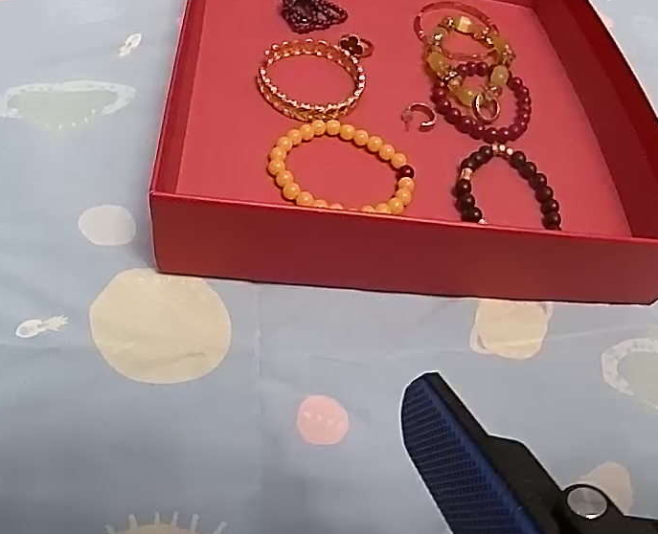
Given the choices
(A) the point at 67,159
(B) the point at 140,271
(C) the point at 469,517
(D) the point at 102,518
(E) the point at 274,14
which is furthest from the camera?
(E) the point at 274,14

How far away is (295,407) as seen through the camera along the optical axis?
0.212 metres

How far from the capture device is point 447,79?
31.0 cm

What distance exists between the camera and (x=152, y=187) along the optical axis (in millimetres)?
188

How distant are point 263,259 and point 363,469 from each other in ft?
0.282

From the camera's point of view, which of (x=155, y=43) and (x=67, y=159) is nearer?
(x=67, y=159)

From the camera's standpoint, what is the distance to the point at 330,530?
0.626 ft

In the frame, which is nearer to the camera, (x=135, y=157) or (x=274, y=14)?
(x=135, y=157)

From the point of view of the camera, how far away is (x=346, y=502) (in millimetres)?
197

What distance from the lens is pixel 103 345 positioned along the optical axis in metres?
0.208

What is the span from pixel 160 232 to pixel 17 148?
0.348 feet

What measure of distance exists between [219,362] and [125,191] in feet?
0.296

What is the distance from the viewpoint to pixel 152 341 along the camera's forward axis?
213mm

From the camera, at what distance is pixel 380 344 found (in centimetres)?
23.1

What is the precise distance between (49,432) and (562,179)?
270 millimetres

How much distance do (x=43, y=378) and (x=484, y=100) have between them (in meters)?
0.261

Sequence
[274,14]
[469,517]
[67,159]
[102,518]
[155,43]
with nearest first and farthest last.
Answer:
1. [469,517]
2. [102,518]
3. [67,159]
4. [155,43]
5. [274,14]

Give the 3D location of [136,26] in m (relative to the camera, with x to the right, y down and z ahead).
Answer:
(-0.107, -0.140, 0.309)

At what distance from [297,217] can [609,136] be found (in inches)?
8.46

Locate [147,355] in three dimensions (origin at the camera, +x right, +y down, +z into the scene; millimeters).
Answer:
(-66, 34, 210)

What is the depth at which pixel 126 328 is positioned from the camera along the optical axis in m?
0.213

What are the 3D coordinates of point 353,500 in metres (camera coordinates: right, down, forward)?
(0.013, 0.082, 0.198)
